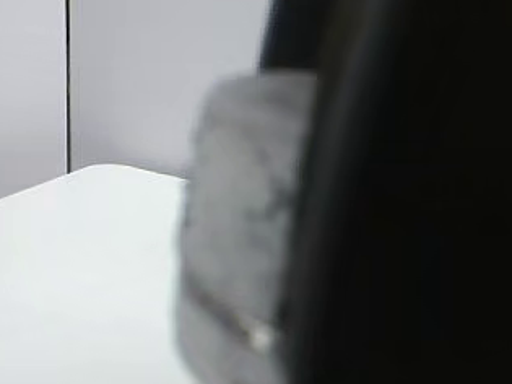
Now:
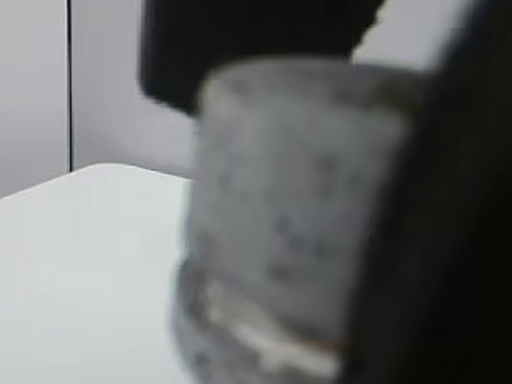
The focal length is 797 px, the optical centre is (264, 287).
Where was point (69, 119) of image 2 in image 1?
[67, 120]
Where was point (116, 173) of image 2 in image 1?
[115, 174]
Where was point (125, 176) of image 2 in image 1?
[124, 177]
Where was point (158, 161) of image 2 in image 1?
[157, 162]
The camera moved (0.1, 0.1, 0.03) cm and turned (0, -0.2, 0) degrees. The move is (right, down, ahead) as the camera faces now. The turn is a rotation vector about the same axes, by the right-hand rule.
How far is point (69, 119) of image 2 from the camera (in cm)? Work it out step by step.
In image 1: (67, 120)
Lens distortion: small
Without the rotation = (67, 120) rotated by (0, 0.2, 0) degrees = (70, 120)
Disparity in x = 70 - 69 = 1 px, too small to triangulate
Depth ~ 75.5 cm
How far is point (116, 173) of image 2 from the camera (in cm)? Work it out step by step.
In image 1: (115, 174)
Lens distortion: small
Without the rotation = (115, 174) rotated by (0, 0.2, 0) degrees = (118, 174)
Disparity in x = 118 - 116 = 2 px, too small to triangulate
Depth ~ 68.9 cm
